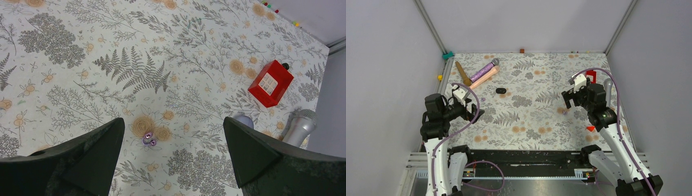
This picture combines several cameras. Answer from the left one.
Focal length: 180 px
Q: Is the silver microphone seen at (300, 126) sitting left or right of the fingertips?
Options: right | left
A: right
Q: Which way is the red box seen at (270, 84) from the gripper, left or right?
Options: left | right
A: right
Q: After a 12 centimeters push forward along its pointing axis, is the end effector still shy of the red box seen at (270, 84)?
Options: Yes | No
A: Yes
Q: Depth reading at the silver microphone seen at (300, 126)?
Options: 77 centimeters | 39 centimeters | 20 centimeters
A: 39 centimeters
